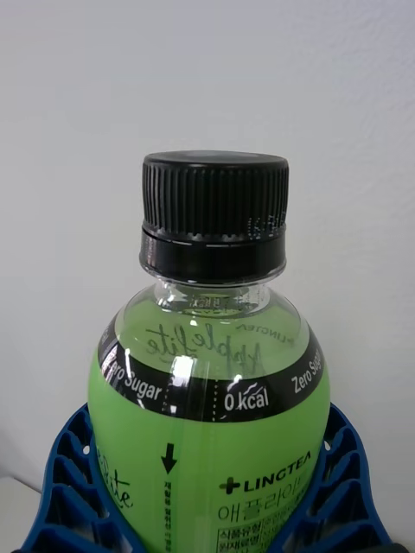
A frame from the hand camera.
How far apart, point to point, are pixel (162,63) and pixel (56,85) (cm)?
9.6
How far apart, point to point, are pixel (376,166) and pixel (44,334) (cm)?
36.3
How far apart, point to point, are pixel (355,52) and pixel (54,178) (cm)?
23.4
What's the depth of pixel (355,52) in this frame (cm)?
15.6
